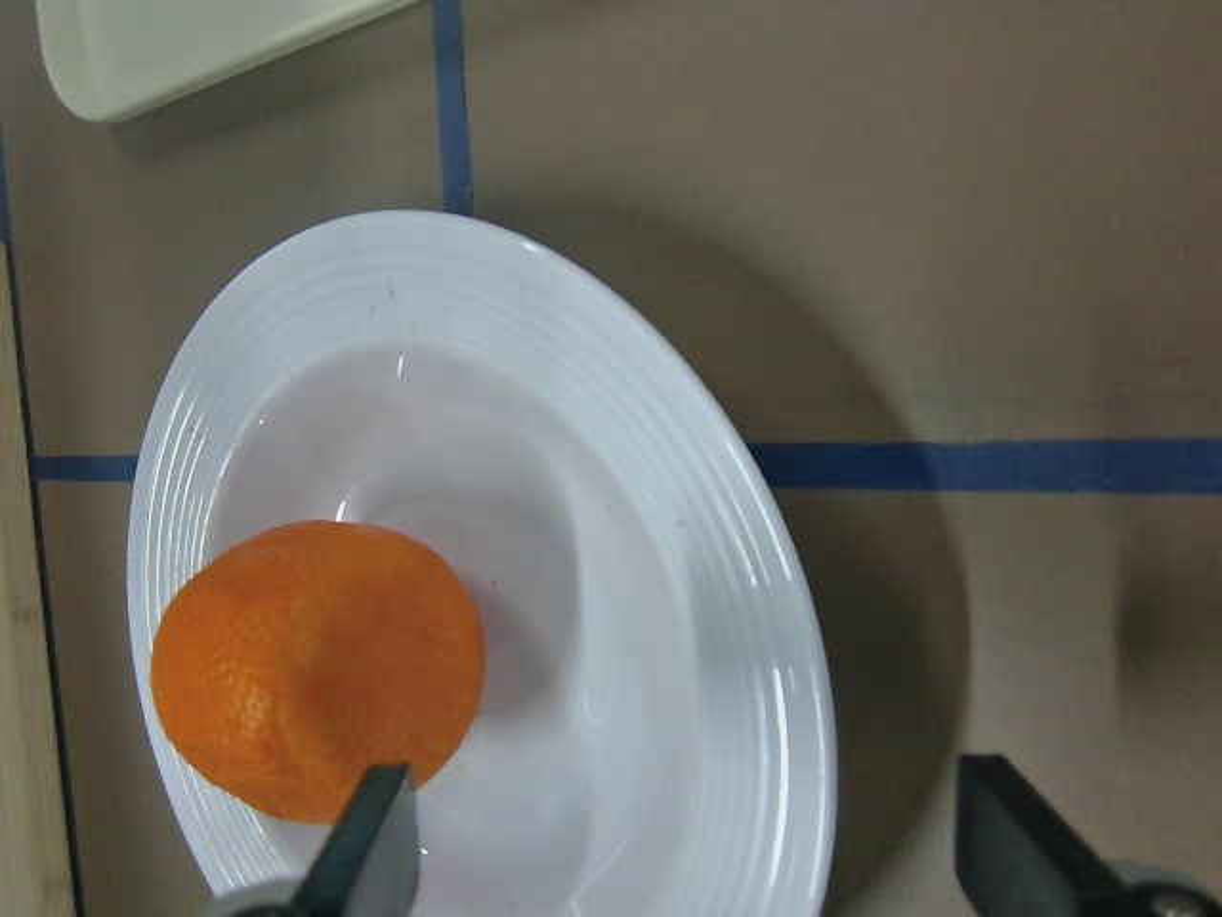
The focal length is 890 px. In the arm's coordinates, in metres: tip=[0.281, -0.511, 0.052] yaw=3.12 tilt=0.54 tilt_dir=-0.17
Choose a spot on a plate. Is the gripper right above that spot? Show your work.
Plate: at (409, 371)
Where the gripper would land: (727, 741)
Offset right in the picture ≈ -0.083 m
Offset up in the picture ≈ 0.078 m
Picture right, in the arm's axes = (cos(yaw), sin(yaw)) = (cos(3.12), sin(3.12)) = (-1.000, 0.022)
Picture up, in the arm's axes = (-sin(yaw), cos(yaw)) = (-0.022, -1.000)
Move = offset right × picture right + offset up × picture up = -0.083 × (-1.000, 0.022) + 0.078 × (-0.022, -1.000) = (0.081, -0.080) m
New position = tip + move = (0.281, -0.511) + (0.081, -0.080) = (0.362, -0.591) m
Distance to move = √(0.081² + (-0.080)²) = 0.114 m
Lined up (within 0.02 m)? 0.114 ≥ 0.02, so no
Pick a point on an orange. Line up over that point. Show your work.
Orange: at (319, 654)
Where the gripper would land: (727, 741)
Offset right in the picture ≈ -0.081 m
Offset up in the picture ≈ 0.016 m
Picture right, in the arm's axes = (cos(yaw), sin(yaw)) = (cos(3.12), sin(3.12)) = (-1.000, 0.022)
Picture up, in the arm's axes = (-sin(yaw), cos(yaw)) = (-0.022, -1.000)
Move = offset right × picture right + offset up × picture up = -0.081 × (-1.000, 0.022) + 0.016 × (-0.022, -1.000) = (0.081, -0.018) m
New position = tip + move = (0.281, -0.511) + (0.081, -0.018) = (0.362, -0.529) m
Distance to move = √(0.081² + (-0.018)²) = 0.083 m
Lined up before the move (within 0.02 m)? 0.083 ≥ 0.02, so no
